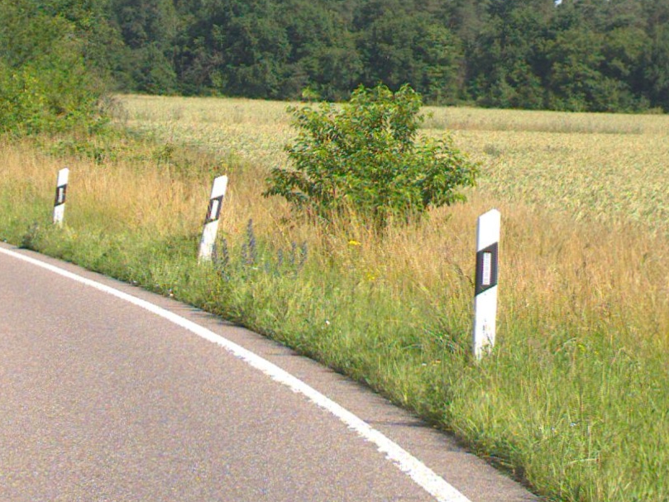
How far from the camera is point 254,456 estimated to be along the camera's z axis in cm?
1257

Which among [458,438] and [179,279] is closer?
[458,438]

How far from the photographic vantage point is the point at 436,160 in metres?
29.0

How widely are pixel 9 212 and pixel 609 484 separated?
2921 cm

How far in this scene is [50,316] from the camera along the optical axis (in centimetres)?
2071

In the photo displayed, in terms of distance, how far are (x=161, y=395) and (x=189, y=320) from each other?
5.46 metres

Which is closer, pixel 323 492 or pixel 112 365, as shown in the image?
pixel 323 492

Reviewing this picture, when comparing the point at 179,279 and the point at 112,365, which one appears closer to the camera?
the point at 112,365

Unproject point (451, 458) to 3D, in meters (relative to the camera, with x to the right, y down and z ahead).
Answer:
(0.51, 0.90, 12.39)

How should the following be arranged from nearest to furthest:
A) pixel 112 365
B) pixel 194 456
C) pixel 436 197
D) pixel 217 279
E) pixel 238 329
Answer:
pixel 194 456
pixel 112 365
pixel 238 329
pixel 217 279
pixel 436 197

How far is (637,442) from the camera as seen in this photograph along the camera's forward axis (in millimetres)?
12058

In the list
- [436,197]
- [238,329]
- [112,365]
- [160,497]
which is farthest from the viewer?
[436,197]

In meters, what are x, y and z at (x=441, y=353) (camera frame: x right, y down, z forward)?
(0.59, 0.56, 15.55)

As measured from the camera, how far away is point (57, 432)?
13359mm

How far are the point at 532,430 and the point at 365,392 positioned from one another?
3.01m

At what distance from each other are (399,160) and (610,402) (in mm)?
16256

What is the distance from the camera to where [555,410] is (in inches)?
526

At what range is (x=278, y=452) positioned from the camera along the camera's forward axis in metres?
12.7

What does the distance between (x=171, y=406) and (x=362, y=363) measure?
2109mm

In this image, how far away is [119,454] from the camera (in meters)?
12.6

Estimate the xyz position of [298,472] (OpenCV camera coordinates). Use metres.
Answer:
(-0.15, 0.93, 11.98)

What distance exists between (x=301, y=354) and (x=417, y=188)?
11.3 m

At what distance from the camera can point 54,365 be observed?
16898mm
